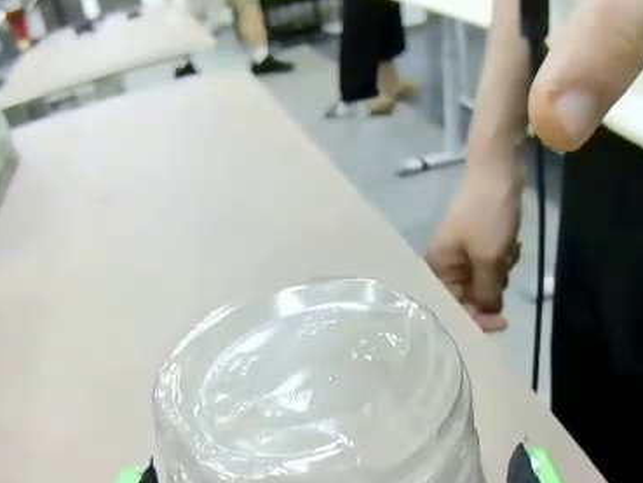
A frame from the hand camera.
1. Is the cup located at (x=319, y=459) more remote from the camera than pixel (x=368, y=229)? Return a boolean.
false
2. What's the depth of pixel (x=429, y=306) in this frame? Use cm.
29.8 centimetres
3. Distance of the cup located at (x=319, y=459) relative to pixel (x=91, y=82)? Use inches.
61.2 inches
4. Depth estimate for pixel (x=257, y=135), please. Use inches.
20.9 inches
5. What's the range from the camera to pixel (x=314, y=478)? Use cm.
10.2 centimetres
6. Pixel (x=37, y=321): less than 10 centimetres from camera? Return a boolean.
false
